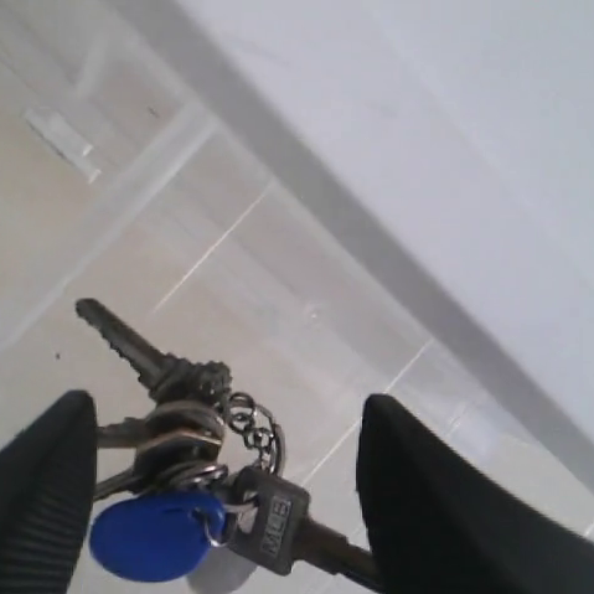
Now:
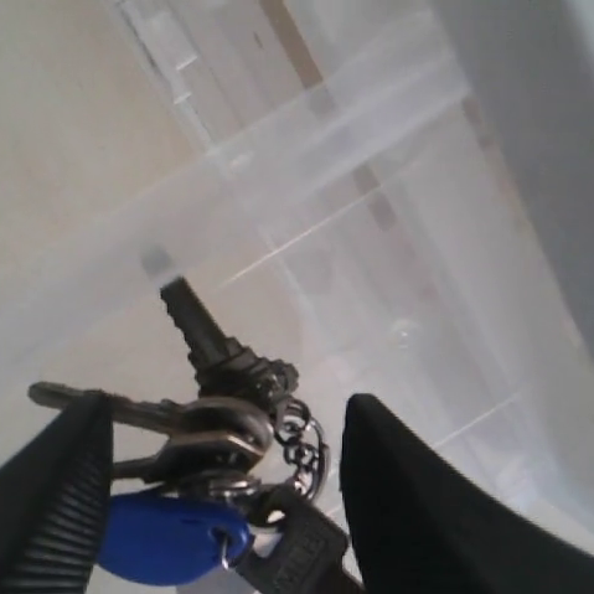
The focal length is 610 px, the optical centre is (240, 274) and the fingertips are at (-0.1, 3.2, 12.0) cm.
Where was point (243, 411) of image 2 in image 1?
[192, 410]
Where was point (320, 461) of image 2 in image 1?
[276, 440]
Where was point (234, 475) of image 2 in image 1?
[200, 464]
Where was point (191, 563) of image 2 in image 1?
[184, 549]
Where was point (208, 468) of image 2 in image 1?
[176, 463]
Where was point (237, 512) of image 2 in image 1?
[212, 496]
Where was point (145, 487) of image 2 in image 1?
[131, 496]
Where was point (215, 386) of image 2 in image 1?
[165, 397]
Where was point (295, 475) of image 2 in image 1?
[260, 458]
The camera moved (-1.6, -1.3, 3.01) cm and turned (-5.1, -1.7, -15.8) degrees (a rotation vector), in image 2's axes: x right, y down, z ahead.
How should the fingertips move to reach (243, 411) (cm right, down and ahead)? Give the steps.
In image 1: (192, 410)
Lens distortion: small
With the camera's turn undone = (192, 410) rotated by (5.1, 1.7, 15.8) degrees = (183, 339)
Disparity in y = 339 − 411 = -72 px
Pixels from centre = 339 − 274 = 65 px
Depth = (focal length × move down − pixels from centre × move ahead) ÷ disparity = (610 × (-1.3) − 65 × 3.01) ÷ (-72) = (-793 − 195.65) ÷ (-72) = -988.65 ÷ (-72) = 13.7 cm
Right of the camera = (x − centre x) × depth ÷ focal length = (243 − 240) × 13.7 ÷ 610 = 0.1 cm
Down from the camera = (y − centre y) × depth ÷ focal length = (411 − 274) × 13.7 ÷ 610 = 3.1 cm
From the fingertips = (right, down, depth) − fingertips = (0.1, 3.1, 13.7) − (-0.1, 3.2, 12.0) = (0.2, -0.1, 1.7) cm
Would the fingertips close on that exact spot? no
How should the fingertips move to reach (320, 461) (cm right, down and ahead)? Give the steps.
In image 1: (276, 440)
Lens distortion: small
With the camera's turn undone = (276, 440) rotated by (5.1, 1.7, 15.8) degrees = (255, 390)
Disparity in y = 390 − 461 = -71 px
Pixels from centre = 390 − 274 = 116 px
Depth = (focal length × move down − pixels from centre × move ahead) ÷ disparity = (610 × (-1.3) − 116 × 3.01) ÷ (-71) = (-793 − 349.16) ÷ (-71) = -1142.16 ÷ (-71) = 16.1 cm
Right of the camera = (x − centre x) × depth ÷ focal length = (320 − 240) × 16.1 ÷ 610 = 2.1 cm
Down from the camera = (y − centre y) × depth ÷ focal length = (461 − 274) × 16.1 ÷ 610 = 4.9 cm
From the fingertips = (right, down, depth) − fingertips = (2.1, 4.9, 16.1) − (-0.1, 3.2, 12.0) = (2.2, 1.7, 4.1) cm
Would the fingertips close on that exact spot? no
